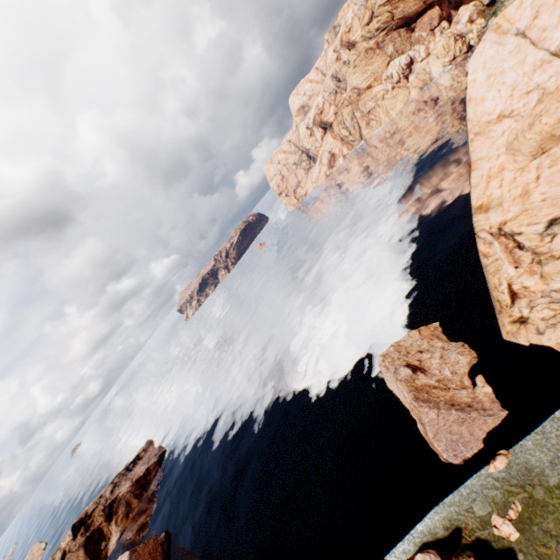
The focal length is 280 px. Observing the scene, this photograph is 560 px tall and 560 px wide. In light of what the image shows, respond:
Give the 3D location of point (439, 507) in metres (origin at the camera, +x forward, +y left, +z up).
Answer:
(21.30, -12.15, -17.34)

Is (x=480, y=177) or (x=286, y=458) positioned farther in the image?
(x=286, y=458)

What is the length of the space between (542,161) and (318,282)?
4696 centimetres

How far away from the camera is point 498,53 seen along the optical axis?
21188 mm

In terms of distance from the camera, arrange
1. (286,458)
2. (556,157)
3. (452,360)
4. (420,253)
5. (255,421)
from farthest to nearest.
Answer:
1. (255,421)
2. (420,253)
3. (286,458)
4. (452,360)
5. (556,157)

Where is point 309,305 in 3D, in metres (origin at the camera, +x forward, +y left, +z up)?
(61.81, -6.47, -5.70)

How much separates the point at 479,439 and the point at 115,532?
7973 cm

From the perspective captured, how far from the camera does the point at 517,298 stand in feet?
79.0

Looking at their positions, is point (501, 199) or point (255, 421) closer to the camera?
point (501, 199)

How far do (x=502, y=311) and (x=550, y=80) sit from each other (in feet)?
57.9

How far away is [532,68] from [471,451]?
2852cm

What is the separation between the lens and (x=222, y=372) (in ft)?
257

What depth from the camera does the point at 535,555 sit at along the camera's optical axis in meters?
15.2

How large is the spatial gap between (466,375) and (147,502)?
238 ft

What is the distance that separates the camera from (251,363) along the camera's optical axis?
6650 centimetres

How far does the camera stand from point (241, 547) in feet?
111

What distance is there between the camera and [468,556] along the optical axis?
16812mm

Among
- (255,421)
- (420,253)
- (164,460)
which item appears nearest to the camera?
(420,253)

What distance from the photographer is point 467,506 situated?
64.8ft

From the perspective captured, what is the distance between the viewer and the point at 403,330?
1400 inches

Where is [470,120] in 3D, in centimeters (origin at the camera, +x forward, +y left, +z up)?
(2466, -1676, 1406)

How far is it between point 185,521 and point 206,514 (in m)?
6.80

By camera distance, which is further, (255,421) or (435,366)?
(255,421)
